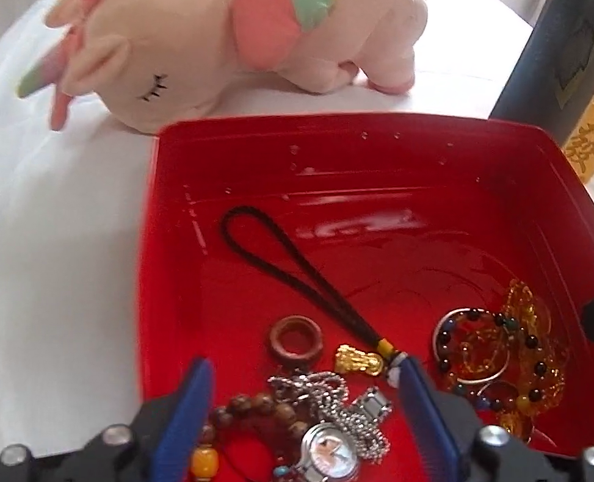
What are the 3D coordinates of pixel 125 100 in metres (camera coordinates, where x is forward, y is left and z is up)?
(0.220, 0.114, 0.096)

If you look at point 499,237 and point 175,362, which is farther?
point 499,237

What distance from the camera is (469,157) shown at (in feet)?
0.78

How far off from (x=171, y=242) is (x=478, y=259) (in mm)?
194

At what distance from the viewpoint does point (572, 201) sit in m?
0.20

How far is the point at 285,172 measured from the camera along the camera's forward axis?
225 millimetres

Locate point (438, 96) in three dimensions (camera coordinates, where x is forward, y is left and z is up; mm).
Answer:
(333, -138, 146)

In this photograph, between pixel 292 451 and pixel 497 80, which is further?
pixel 497 80

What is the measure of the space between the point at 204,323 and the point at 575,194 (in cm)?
24.2

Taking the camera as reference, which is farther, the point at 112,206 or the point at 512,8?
the point at 512,8

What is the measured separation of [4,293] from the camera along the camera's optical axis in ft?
0.62

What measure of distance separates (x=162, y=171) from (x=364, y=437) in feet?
0.54

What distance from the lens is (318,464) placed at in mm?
140

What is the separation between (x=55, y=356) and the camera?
17.4 cm

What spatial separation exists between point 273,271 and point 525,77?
22.3 cm

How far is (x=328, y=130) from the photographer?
20.3 centimetres

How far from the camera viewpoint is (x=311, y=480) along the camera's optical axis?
0.14 metres

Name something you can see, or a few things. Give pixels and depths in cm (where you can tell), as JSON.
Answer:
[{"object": "wooden bead bracelet", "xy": [220, 464]}, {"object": "wristwatch", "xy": [333, 448], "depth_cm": 14.8}, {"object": "red tray", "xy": [519, 165], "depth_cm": 23.6}, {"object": "silver chain", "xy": [323, 396]}, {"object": "brown ring", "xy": [297, 345]}, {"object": "black cord charm", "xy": [281, 262]}]
